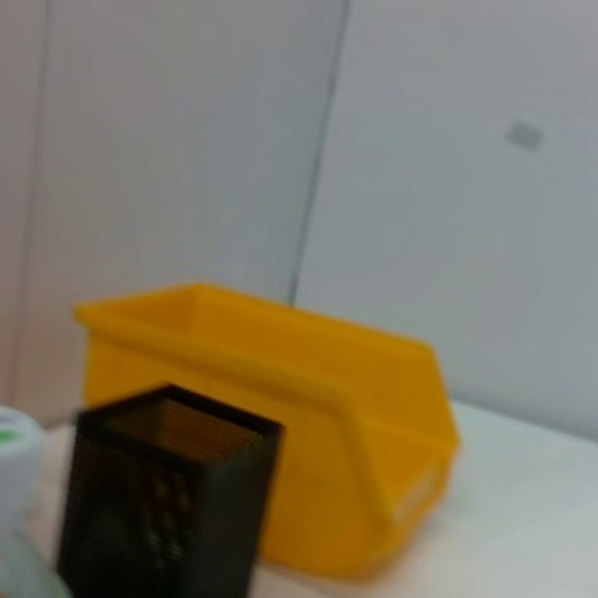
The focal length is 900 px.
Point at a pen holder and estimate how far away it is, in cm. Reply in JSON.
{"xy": [170, 465], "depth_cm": 37.9}
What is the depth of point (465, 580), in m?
0.545
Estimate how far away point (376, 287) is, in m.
0.923
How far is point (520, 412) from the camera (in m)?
0.889
